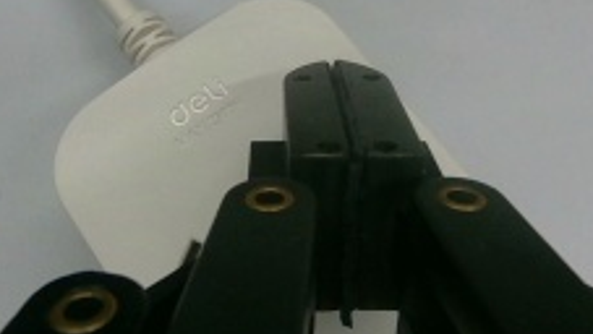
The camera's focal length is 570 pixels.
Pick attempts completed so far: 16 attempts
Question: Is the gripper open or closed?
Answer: Closed, or very nearly so

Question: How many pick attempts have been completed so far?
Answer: 16 attempts

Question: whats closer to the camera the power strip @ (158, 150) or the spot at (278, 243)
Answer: The spot at (278, 243).

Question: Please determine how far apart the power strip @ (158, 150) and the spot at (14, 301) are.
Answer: 5.7 centimeters.

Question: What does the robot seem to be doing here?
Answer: It seems to be reaching towards or moving over a white corded device, perhaps to handle it.

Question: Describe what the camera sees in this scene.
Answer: A black gripper with brass-coloured rings at its joints reaches over a white plastic object with rounded corners. The object has raised lettering on it and a thick white cord coming out of one end. It all sits on a plain, pale bluish-grey surface.

